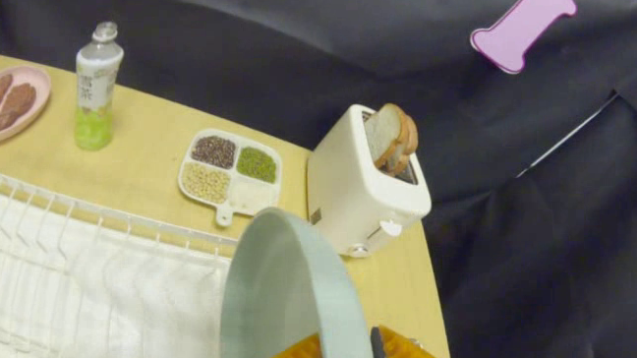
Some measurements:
[INFO] point-to-point distance the pale grey-green plate at (284, 301)–the white toaster at (362, 191) (mm): 237
[INFO] the wooden table at (151, 133) depth from viewpoint (mm): 511
[INFO] spatial distance the surface at (343, 49) to the wooden table at (151, 133) (mm): 394
[INFO] viewer distance to the pale grey-green plate at (284, 301) (mm): 209
[INFO] depth at the white toaster at (362, 191) (mm): 415
